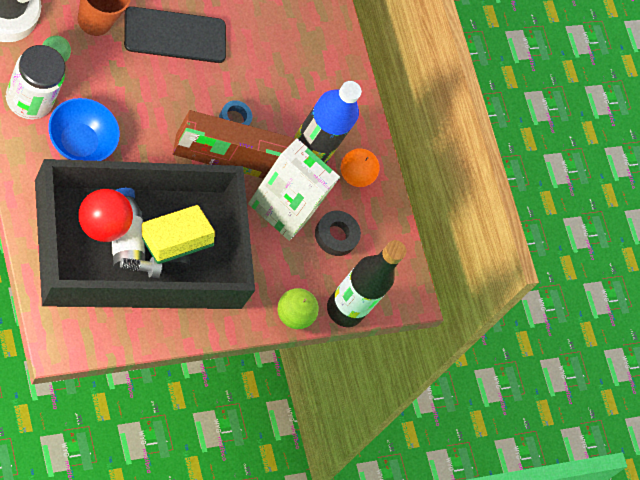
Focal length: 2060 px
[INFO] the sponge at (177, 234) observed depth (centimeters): 298
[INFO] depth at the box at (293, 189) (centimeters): 302
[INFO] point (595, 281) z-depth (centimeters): 436
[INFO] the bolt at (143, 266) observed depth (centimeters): 298
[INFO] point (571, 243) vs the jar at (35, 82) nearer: jar at (35, 82)
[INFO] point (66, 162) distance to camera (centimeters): 299
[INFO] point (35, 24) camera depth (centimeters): 312
